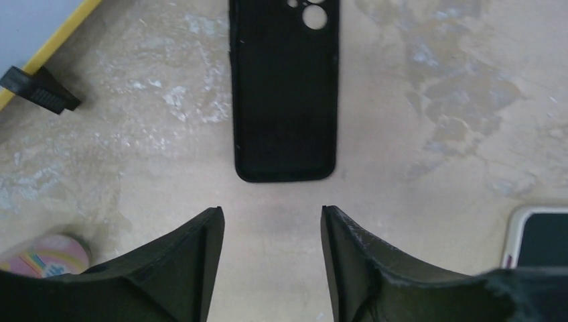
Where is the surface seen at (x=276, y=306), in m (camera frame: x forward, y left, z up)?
(0.242, 0.010, -0.120)

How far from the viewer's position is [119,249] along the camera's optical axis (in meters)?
0.220

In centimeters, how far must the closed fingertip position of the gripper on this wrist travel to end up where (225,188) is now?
8.2

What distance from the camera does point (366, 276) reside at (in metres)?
0.073

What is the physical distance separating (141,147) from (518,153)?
0.991 ft

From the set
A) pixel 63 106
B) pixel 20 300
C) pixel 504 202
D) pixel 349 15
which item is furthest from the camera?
pixel 504 202

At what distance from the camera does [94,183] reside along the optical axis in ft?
0.685

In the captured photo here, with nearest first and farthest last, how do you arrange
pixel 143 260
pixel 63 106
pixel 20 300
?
pixel 20 300
pixel 143 260
pixel 63 106

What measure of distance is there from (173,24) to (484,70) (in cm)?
23.6

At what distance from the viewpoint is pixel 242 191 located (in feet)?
0.725

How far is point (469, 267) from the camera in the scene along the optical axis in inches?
10.04

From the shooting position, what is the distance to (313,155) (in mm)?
216

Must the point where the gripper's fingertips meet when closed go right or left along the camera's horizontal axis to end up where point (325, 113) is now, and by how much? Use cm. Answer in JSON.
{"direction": "right", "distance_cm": 3.5}

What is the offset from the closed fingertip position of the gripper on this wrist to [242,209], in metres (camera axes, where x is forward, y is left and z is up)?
(0.075, 0.028, -0.011)

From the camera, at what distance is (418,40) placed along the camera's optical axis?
0.702ft

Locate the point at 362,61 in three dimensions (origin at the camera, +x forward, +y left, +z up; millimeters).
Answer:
(213, -55, 76)

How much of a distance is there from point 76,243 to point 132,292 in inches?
7.49

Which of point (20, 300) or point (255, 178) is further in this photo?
point (255, 178)

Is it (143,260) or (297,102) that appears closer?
(143,260)

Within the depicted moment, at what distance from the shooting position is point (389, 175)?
0.231 metres

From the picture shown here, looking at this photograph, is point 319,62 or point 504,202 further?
point 504,202

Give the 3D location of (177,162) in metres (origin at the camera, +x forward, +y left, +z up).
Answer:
(0.212, 0.082, 0.001)

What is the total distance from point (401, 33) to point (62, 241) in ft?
0.937

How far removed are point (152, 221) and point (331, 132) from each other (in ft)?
0.498

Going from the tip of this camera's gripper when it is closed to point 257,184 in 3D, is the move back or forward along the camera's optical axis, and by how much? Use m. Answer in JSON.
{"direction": "forward", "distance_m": 0.073}

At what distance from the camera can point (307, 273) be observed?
0.239m

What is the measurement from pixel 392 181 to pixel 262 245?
0.117m
